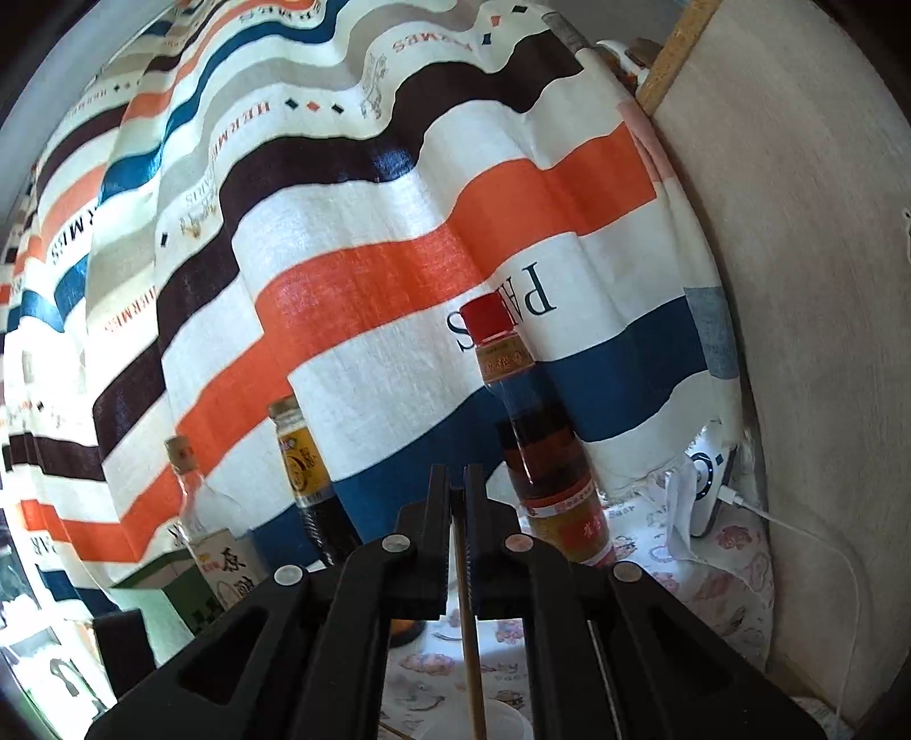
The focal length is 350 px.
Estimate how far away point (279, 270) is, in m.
0.207
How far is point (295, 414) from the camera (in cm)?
26.2
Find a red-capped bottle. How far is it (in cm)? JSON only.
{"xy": [552, 479], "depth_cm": 24.8}
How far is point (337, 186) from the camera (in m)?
0.239
